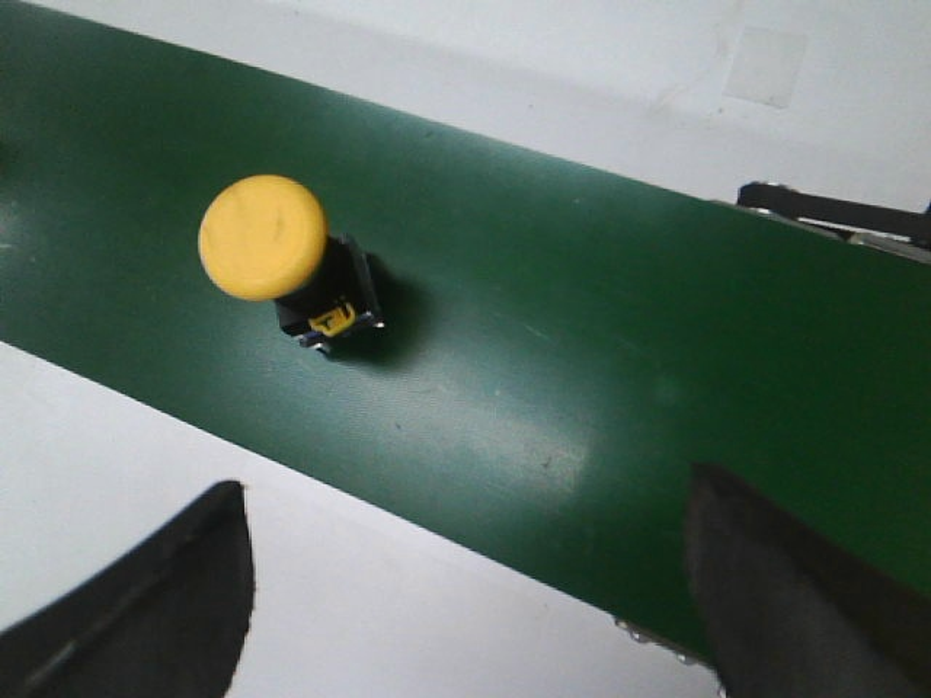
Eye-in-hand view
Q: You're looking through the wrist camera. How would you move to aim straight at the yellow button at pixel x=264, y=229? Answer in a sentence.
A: Correction is 57 millimeters to the left and 29 millimeters up.
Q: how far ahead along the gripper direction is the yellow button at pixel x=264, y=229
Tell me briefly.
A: 93 millimeters forward.
